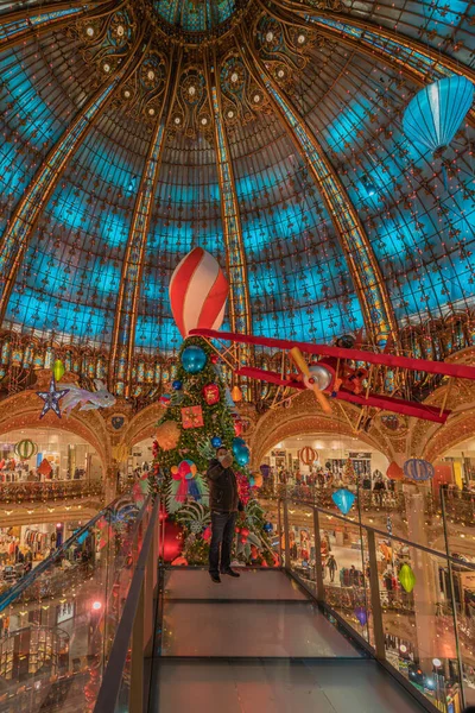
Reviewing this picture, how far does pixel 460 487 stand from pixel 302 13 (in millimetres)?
22622

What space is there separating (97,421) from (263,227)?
14523 mm

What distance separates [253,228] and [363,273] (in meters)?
7.24

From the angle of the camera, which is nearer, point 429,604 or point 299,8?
point 429,604

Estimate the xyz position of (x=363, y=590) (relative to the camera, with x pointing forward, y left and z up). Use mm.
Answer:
(4301, -1200, -2214)

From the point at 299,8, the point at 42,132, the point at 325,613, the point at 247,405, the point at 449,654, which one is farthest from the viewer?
the point at 247,405

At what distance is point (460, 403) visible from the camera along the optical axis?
19.0 meters

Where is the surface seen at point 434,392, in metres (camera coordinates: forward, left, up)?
(20.28, -8.79, -1.62)

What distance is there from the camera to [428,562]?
130 inches

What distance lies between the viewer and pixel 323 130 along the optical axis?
73.7 feet

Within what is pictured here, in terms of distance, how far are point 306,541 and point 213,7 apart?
23.8 metres

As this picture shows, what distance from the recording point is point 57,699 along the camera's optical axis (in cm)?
149

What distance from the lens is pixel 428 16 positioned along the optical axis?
15.4 m

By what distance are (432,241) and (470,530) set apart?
12753 mm

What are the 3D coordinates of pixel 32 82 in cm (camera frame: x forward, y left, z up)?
(1967, 889, 1188)

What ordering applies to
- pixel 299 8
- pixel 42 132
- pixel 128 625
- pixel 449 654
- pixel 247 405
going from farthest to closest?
pixel 247 405
pixel 42 132
pixel 299 8
pixel 449 654
pixel 128 625

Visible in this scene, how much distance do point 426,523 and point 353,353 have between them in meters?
16.8

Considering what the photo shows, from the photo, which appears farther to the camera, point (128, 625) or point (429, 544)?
point (429, 544)

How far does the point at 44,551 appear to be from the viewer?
80.0 ft

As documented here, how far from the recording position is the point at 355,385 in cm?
870

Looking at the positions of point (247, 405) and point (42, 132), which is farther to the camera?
point (247, 405)

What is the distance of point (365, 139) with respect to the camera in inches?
838

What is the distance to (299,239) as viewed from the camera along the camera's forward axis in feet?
85.3
